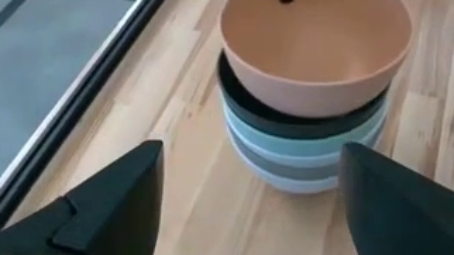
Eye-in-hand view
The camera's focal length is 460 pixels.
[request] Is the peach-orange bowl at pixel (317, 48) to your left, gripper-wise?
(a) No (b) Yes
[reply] a
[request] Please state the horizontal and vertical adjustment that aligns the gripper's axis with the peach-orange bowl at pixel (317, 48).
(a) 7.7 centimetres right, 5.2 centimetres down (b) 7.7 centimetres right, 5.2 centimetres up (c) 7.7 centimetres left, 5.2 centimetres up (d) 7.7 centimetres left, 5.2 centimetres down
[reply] a
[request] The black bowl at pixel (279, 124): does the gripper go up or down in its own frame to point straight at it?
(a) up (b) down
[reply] b
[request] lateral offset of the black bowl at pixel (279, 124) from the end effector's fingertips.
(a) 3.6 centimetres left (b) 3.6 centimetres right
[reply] b
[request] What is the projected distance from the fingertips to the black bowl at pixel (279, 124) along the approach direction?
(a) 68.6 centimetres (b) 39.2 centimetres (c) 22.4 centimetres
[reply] c
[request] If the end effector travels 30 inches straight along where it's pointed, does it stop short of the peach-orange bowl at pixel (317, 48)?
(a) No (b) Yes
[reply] a
